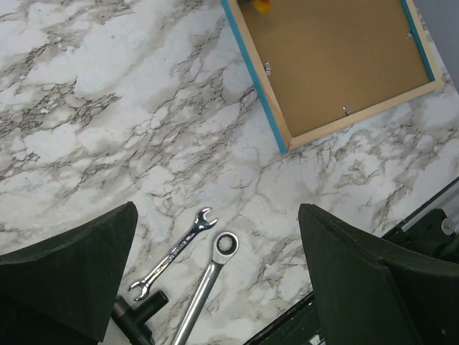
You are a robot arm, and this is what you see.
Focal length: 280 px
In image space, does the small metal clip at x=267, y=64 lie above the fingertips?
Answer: Yes.
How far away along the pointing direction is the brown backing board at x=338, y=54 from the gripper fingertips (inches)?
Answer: Approximately 14.1 inches.
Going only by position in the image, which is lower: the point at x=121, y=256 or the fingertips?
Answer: The point at x=121, y=256.
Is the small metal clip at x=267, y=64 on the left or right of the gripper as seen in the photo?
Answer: Right.
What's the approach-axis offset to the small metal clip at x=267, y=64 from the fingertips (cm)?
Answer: Approximately 31.4 centimetres.
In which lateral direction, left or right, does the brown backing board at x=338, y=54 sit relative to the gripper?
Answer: Right.
